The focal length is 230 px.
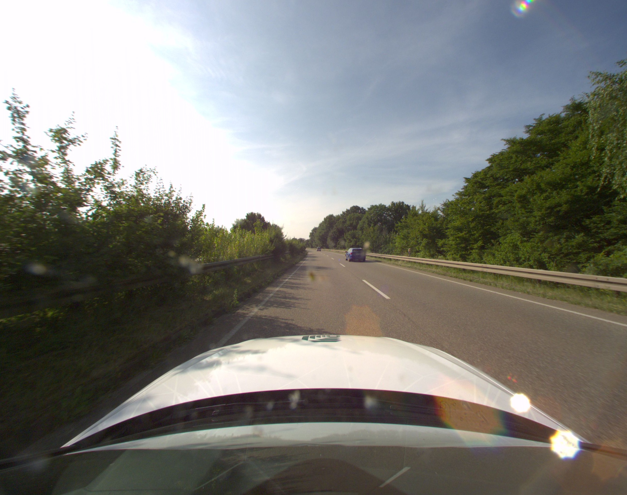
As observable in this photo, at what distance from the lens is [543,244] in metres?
10.3

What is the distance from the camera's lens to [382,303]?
6255mm

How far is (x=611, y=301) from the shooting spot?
17.7 feet

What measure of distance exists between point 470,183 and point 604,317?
1921 centimetres

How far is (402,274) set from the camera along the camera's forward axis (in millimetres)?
12567

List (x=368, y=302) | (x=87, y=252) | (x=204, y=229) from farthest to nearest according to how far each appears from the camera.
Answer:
(x=204, y=229) > (x=368, y=302) > (x=87, y=252)

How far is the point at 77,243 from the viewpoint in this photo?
3387 mm

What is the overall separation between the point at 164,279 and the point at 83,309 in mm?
1656

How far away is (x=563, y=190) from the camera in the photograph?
1011 cm

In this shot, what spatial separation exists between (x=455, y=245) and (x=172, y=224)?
16478mm

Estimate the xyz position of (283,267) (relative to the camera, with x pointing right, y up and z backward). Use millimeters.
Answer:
(-2365, -1439, -16158)

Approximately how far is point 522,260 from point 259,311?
38.8ft

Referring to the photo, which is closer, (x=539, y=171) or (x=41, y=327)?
(x=41, y=327)

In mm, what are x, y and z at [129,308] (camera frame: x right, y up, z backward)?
(-3250, -1070, -4051)

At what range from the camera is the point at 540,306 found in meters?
5.71

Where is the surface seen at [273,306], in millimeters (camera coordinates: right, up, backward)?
(-1180, -1559, -6183)

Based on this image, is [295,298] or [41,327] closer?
[41,327]

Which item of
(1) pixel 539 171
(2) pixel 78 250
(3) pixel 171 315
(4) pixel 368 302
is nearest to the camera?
(2) pixel 78 250

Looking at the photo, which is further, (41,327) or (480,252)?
(480,252)

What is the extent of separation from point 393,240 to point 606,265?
32.8 metres

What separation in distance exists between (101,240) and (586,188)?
15202mm

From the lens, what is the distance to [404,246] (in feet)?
82.5

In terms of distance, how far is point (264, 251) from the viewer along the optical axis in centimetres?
1653
